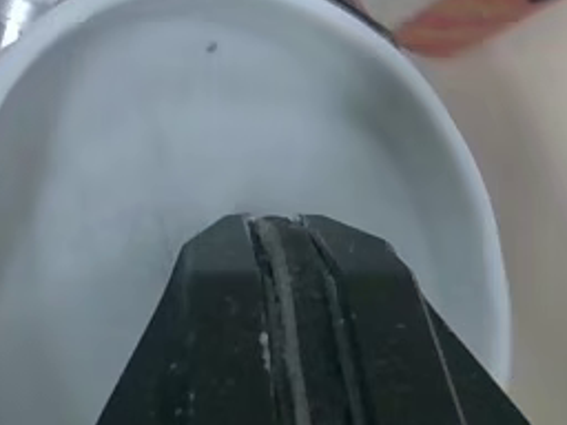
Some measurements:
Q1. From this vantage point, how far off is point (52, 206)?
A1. 0.098 m

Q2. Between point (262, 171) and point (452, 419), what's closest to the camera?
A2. point (452, 419)

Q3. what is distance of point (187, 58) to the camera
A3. 0.107 m

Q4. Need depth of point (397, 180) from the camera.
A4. 0.117 m

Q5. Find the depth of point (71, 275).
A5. 0.099 m

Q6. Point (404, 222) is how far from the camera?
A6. 0.118 m

